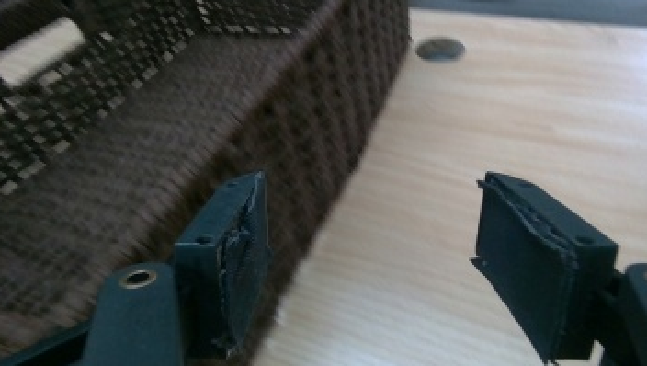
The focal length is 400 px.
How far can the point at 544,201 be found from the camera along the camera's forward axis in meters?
0.084

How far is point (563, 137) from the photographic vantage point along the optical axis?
0.292 metres

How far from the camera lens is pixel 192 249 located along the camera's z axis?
0.070 meters

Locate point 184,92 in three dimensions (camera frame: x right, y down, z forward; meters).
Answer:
(-0.129, -0.084, 0.375)

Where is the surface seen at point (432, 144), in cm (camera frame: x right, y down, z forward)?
(8.5, -3.0, 30.7)

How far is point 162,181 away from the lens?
0.991ft

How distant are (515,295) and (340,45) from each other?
0.614ft

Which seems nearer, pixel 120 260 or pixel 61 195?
pixel 120 260

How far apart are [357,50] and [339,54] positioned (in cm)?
3.2

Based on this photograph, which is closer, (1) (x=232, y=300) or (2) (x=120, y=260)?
(1) (x=232, y=300)

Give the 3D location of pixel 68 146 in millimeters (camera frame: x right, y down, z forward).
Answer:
(-215, -31, 345)

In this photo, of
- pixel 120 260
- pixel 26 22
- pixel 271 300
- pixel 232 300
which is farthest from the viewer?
pixel 26 22

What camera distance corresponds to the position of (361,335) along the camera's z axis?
0.215 meters

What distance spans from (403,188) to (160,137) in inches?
8.02

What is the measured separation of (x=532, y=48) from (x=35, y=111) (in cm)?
43.8

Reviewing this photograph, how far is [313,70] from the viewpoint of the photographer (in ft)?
0.686

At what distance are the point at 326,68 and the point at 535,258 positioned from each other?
171mm

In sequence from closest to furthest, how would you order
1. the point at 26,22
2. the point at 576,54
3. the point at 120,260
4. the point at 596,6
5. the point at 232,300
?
the point at 232,300, the point at 120,260, the point at 26,22, the point at 576,54, the point at 596,6

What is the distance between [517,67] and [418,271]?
0.236m

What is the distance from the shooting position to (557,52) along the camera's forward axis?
0.365 metres

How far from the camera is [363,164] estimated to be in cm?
30.1

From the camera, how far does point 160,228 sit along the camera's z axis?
0.365 feet

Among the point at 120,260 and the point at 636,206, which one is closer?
the point at 120,260
